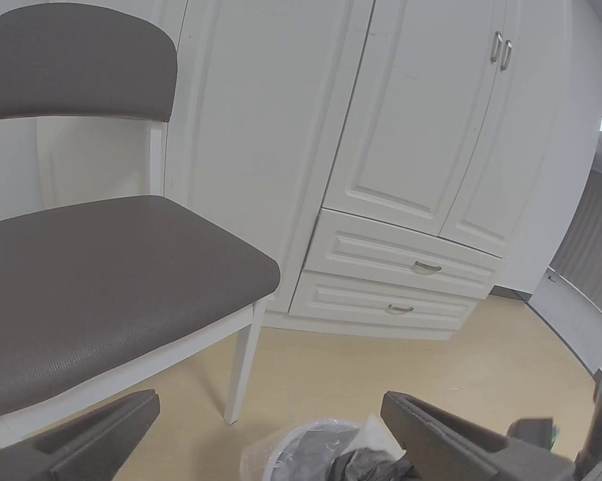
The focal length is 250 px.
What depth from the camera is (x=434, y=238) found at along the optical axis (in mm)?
724

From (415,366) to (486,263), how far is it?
46.5 centimetres

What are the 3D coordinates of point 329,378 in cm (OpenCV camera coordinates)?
(9.7, 41.4, 67.2)

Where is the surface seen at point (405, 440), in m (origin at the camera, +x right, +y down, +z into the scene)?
(0.039, 0.067, 0.066)

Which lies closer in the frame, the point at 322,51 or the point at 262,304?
the point at 262,304

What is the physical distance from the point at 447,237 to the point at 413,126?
366mm

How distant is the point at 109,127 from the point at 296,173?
468 mm

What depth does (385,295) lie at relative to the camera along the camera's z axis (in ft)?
2.624

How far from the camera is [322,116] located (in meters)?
0.549

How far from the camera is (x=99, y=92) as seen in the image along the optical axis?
0.309m

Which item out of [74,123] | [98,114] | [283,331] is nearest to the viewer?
[98,114]

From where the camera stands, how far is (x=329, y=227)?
0.657m

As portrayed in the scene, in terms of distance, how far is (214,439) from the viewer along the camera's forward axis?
0.411m

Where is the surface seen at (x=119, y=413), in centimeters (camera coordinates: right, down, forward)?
(-5.8, 5.5, 5.3)

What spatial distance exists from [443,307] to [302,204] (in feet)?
2.283

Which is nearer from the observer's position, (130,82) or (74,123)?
(130,82)

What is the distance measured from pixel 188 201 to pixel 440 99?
700mm

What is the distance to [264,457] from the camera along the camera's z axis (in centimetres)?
24.8

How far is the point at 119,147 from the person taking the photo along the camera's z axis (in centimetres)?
48.1

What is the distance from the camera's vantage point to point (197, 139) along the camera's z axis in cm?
52.1

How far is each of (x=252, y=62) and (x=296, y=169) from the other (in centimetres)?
26.4

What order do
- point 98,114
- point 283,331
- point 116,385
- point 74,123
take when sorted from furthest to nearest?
point 283,331
point 74,123
point 98,114
point 116,385

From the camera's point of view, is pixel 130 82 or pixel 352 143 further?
pixel 352 143
